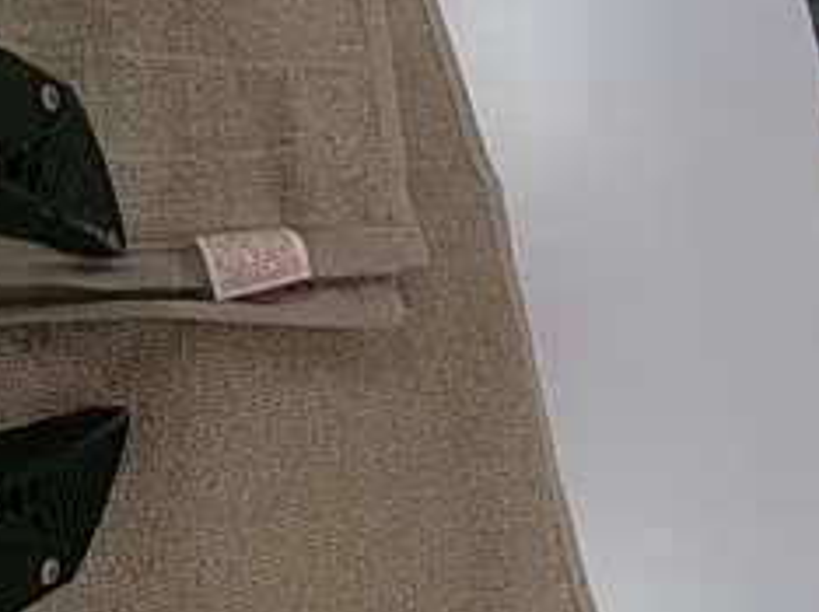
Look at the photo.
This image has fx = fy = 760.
<question>How wide is the small label seen at (257,260) from the gripper's point of view?</question>
<answer>1.6 cm.</answer>
<question>What is the true length of the small label seen at (257,260), not its size in pixels?</question>
<answer>2.9 cm.</answer>
<question>What's the straight distance from the towel seen at (204,19) over to the small label seen at (257,260)?</question>
<answer>8.0 cm.</answer>
